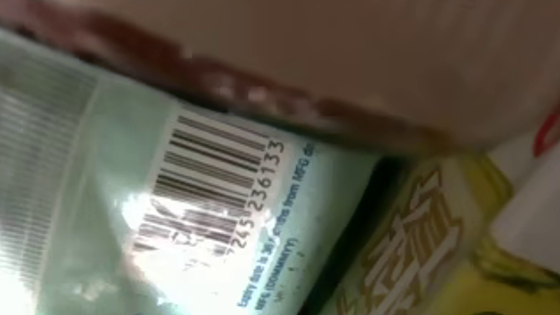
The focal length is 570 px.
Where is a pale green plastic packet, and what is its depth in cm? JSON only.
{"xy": [69, 231], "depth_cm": 7.5}
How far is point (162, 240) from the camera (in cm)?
7.5
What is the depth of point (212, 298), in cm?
8.0
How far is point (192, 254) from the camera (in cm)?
7.7
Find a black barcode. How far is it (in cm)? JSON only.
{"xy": [198, 213], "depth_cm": 7.4}
